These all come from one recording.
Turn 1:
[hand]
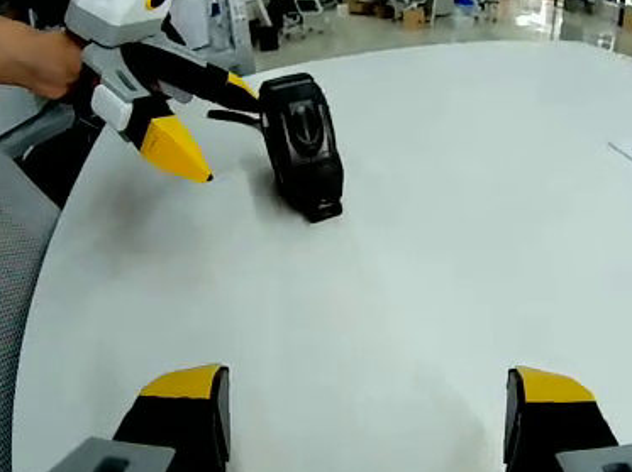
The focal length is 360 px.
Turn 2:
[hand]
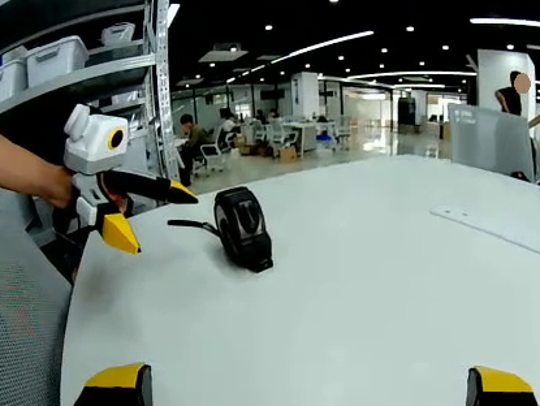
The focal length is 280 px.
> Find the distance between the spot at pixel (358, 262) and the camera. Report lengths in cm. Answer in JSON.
{"estimate_cm": 29.9}
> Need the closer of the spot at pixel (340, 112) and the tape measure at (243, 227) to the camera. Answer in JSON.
{"estimate": "tape measure at (243, 227)"}
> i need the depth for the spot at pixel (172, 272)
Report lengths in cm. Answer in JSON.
{"estimate_cm": 33.0}
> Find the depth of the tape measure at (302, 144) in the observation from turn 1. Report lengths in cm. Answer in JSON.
{"estimate_cm": 23.8}
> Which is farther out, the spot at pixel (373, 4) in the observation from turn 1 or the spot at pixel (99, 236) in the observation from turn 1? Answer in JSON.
{"estimate": "spot at pixel (373, 4) in the observation from turn 1"}
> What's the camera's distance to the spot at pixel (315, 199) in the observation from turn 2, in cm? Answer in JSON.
{"estimate_cm": 52.3}
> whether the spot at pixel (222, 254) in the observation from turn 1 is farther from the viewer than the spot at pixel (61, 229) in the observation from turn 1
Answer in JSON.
{"estimate": false}
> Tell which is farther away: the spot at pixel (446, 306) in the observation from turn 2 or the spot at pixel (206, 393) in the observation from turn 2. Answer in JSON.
{"estimate": "spot at pixel (446, 306) in the observation from turn 2"}
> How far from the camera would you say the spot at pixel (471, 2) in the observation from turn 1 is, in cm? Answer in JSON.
{"estimate_cm": 377.9}
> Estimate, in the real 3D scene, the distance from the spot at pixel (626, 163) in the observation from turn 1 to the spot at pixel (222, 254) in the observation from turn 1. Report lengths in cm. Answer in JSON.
{"estimate_cm": 37.3}
